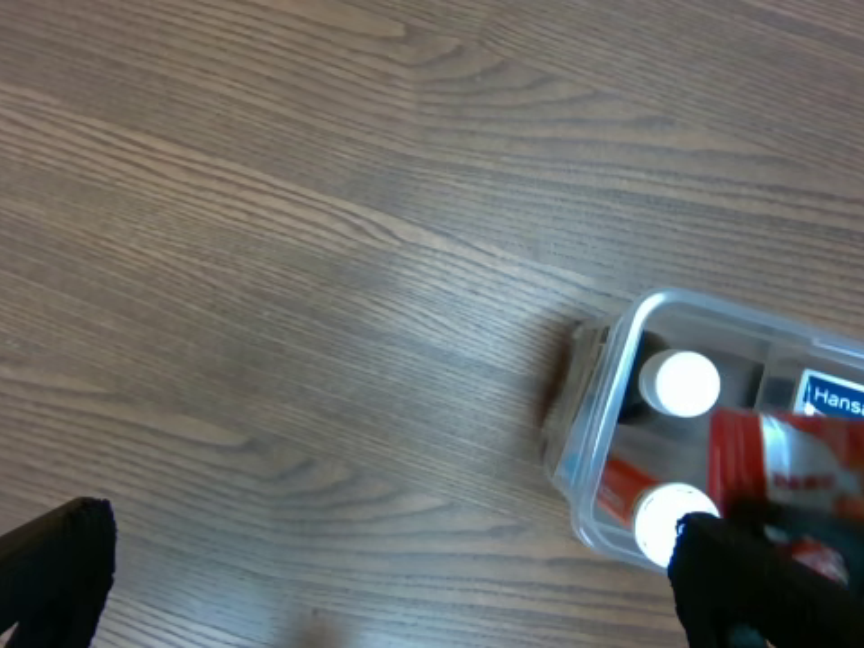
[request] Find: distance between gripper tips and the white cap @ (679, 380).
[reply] about 211 mm
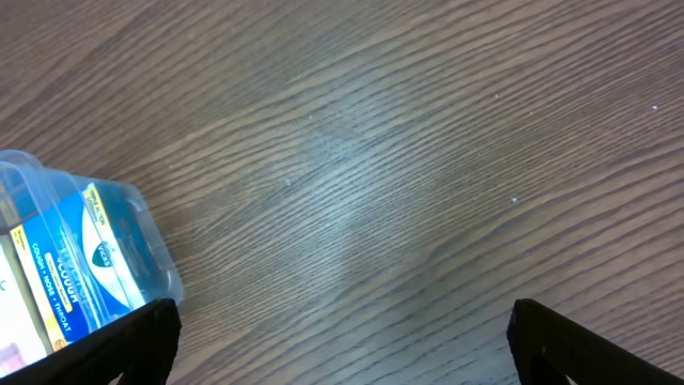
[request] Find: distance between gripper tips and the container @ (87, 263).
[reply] about 246 mm
